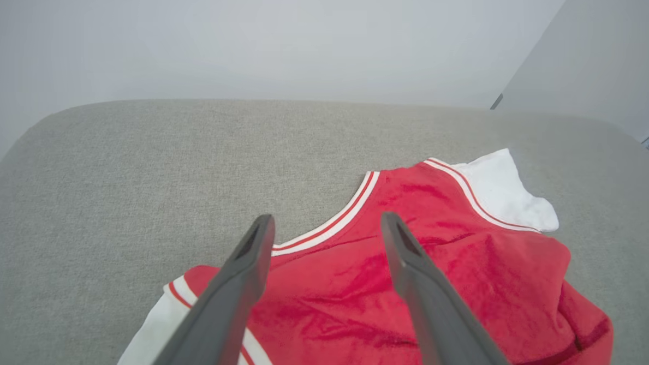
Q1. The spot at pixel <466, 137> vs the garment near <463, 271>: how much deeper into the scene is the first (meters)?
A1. Something like 0.17 m.

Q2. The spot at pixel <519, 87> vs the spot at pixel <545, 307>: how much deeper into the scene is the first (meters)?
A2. Something like 0.55 m.

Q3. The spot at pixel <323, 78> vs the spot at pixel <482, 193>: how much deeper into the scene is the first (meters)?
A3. Something like 0.25 m.

